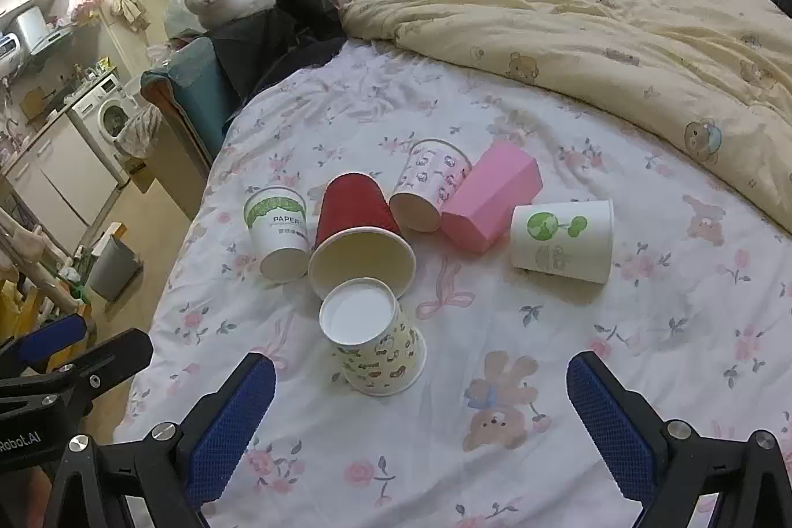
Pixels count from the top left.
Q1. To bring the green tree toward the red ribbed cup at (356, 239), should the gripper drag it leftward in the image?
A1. yes

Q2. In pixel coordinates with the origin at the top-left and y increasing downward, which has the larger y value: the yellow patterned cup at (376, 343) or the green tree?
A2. the yellow patterned cup

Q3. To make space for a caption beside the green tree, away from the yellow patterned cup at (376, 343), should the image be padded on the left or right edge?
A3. right

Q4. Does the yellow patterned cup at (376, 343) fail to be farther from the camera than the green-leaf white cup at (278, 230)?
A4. yes

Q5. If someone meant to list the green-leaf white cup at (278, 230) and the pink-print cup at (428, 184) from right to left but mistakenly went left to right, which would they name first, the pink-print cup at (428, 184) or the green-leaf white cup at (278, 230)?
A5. the green-leaf white cup

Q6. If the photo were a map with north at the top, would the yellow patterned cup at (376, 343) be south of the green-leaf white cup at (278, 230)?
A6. yes

